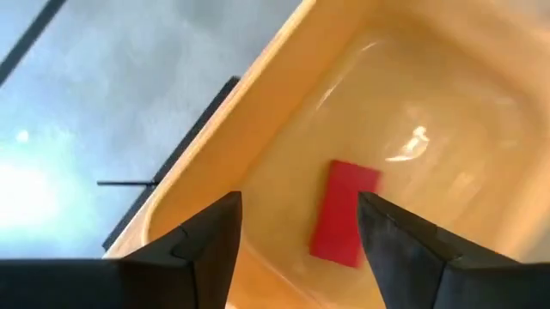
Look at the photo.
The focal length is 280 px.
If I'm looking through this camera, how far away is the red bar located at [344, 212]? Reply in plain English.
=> I'd estimate 16.8 cm.
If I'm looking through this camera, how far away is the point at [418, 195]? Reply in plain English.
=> I'd estimate 16.9 cm.
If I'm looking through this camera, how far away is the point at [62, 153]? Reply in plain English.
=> I'd estimate 20.6 cm.
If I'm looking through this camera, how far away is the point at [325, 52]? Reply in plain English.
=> I'd estimate 15.4 cm.
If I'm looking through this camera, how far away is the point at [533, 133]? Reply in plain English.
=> I'd estimate 16.0 cm.
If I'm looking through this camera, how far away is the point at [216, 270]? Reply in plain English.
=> I'd estimate 7.5 cm.
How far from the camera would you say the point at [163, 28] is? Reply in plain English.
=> It's roughly 20.0 cm from the lens.
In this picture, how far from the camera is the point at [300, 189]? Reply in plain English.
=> Its depth is about 17.8 cm.
